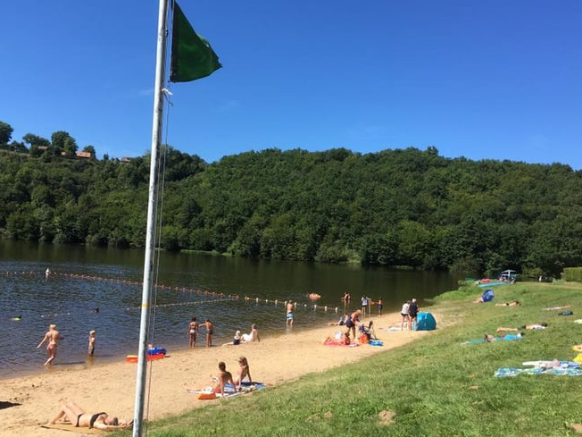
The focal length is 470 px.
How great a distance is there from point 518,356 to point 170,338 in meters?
21.7

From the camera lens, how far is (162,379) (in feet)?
62.8

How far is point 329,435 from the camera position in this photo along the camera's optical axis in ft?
28.8

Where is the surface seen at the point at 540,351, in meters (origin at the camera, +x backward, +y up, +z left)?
(-14.06, -4.08, -7.64)

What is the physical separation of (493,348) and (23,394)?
16.9m

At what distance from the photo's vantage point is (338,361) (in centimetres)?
2198

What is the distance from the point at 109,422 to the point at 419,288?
5902 centimetres

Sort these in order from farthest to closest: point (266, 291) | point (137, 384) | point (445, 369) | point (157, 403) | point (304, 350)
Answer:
point (266, 291)
point (304, 350)
point (157, 403)
point (445, 369)
point (137, 384)

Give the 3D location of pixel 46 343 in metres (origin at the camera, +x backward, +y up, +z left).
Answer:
(-26.37, -6.97, 13.60)

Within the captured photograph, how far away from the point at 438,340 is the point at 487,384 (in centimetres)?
1203

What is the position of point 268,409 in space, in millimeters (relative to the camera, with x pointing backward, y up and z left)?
(-12020, -4922, 583)

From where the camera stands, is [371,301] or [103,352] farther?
[371,301]

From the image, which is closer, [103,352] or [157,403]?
[157,403]

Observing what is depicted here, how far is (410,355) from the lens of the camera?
18.2 metres

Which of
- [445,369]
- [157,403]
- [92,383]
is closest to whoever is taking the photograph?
[445,369]

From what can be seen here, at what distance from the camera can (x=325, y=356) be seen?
77.4ft

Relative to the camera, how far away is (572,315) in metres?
23.9

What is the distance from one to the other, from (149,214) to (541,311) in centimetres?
2864

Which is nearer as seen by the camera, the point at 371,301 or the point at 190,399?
the point at 190,399

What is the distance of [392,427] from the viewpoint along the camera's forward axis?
28.2 feet

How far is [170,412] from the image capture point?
14.5 m

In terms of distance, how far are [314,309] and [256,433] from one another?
34.2m

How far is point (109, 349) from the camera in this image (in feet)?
85.8
